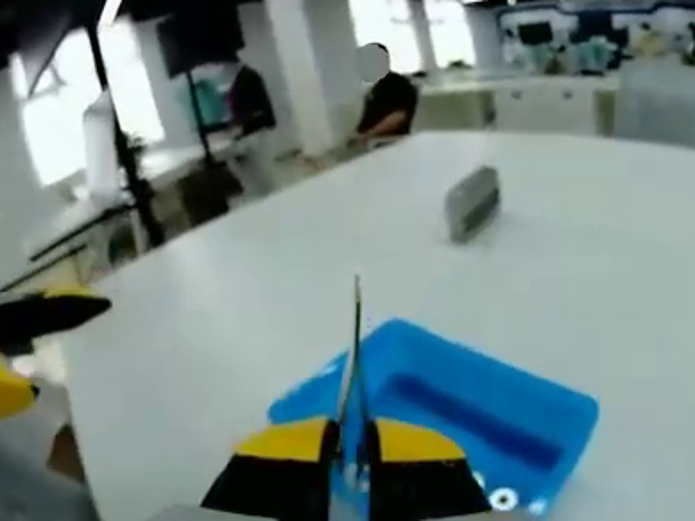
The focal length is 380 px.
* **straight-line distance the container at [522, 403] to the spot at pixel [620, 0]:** 5.57 meters
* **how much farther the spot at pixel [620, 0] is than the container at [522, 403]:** 2.83 meters
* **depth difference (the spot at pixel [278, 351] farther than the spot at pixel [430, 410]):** 0.10 meters
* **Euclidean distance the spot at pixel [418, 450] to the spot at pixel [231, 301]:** 0.41 meters
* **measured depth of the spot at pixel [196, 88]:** 1.64 meters
